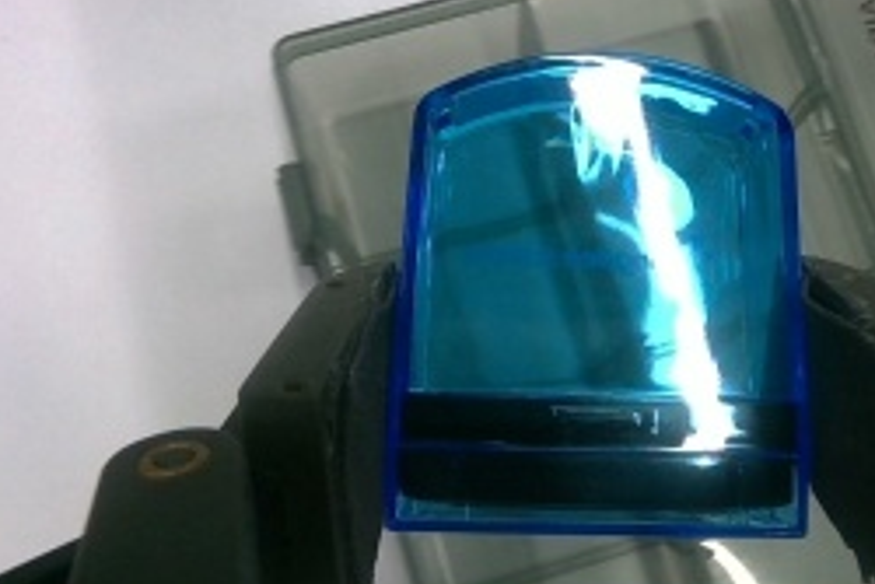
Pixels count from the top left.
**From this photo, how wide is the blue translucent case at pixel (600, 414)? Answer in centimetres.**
A grasp on the blue translucent case at pixel (600, 414) requires a jaw opening of about 4.7 centimetres.

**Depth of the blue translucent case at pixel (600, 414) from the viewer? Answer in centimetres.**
From the lens, the blue translucent case at pixel (600, 414) is about 8.7 centimetres away.

